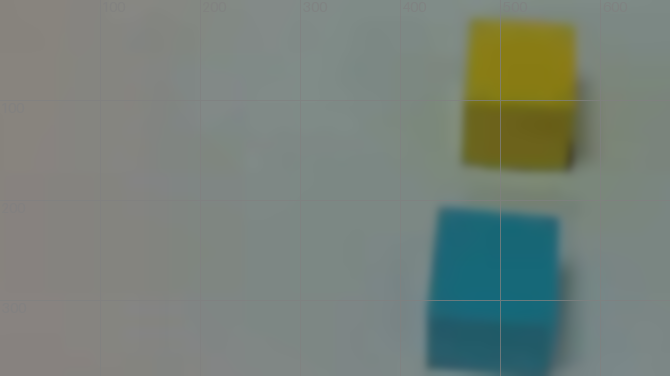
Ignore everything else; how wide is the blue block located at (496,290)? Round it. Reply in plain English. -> I'd estimate 4 centimeters.
